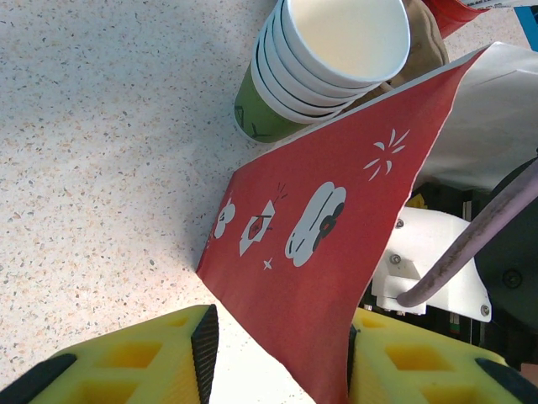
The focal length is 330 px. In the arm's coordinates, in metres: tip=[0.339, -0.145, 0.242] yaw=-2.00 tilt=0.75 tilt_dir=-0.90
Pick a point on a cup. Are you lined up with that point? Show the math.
Cup: pixel (351, 42)
Spot straight below the gripper: (178, 278)
Offset right in the image ≈ 0.077 m
Offset up in the image ≈ 0.149 m
Image right, in the arm's axes = (cos(yaw), sin(yaw)) = (cos(-2.00), sin(-2.00)) = (-0.416, -0.909)
Image up, in the arm's axes = (-sin(yaw), cos(yaw)) = (0.909, -0.416)
Move = offset right × image right + offset up × image up = 0.077 × (-0.416, -0.909) + 0.149 × (0.909, -0.416) = (0.103, -0.132) m
Target = tip + move = (0.339, -0.145) + (0.103, -0.132) = (0.442, -0.277) m
Length of the move = √(0.103² + (-0.132)²) = 0.167 m
Lined up (within 0.02 m)? 0.167 ≥ 0.02, so no
